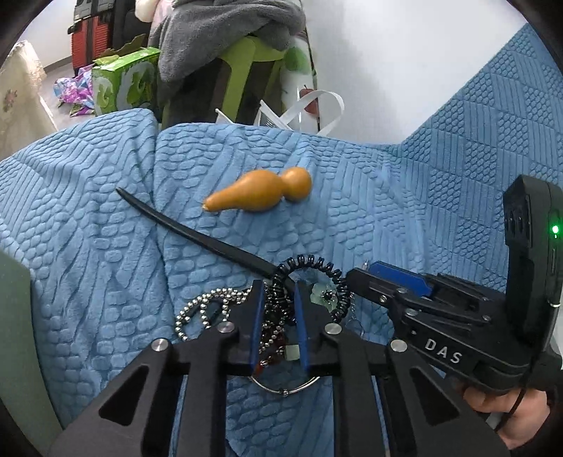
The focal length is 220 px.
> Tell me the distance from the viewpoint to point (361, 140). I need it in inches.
20.4
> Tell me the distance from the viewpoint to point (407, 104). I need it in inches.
14.4
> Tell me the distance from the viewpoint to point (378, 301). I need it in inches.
5.1
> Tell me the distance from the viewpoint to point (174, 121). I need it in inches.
20.8
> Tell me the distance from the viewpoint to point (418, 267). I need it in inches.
8.3
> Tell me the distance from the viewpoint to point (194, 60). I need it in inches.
12.3
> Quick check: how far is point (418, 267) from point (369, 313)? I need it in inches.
4.1
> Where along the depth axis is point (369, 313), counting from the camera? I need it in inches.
6.3
